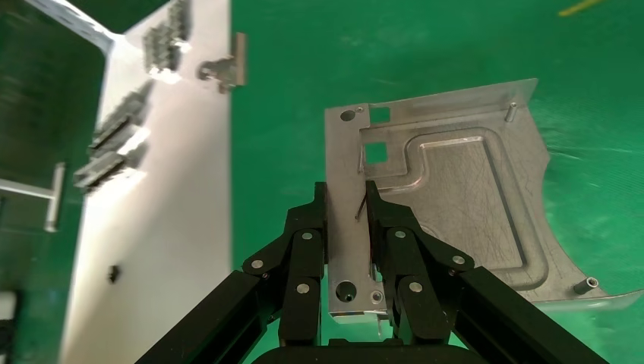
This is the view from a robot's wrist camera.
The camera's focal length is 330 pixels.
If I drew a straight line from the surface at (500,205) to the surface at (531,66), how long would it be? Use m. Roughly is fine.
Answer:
0.11 meters
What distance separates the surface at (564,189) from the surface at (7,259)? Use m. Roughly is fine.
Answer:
3.03 meters
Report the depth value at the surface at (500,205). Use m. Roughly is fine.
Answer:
0.17 meters
